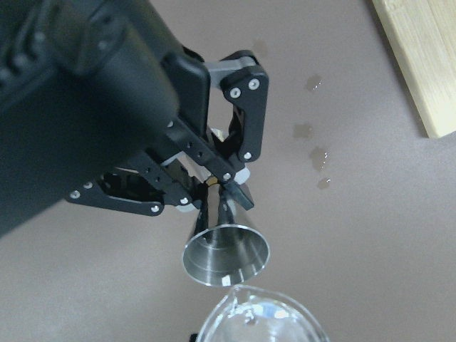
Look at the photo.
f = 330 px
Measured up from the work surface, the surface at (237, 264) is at 17.4 centimetres.
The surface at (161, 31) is 20.9 centimetres above the work surface.
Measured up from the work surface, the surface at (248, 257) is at 17.4 centimetres.
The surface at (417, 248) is 0.0 centimetres above the work surface.
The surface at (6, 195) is 27.9 centimetres above the work surface.
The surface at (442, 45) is 1.7 centimetres above the work surface.
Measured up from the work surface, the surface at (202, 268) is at 17.7 centimetres.
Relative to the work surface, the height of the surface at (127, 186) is 15.9 centimetres.
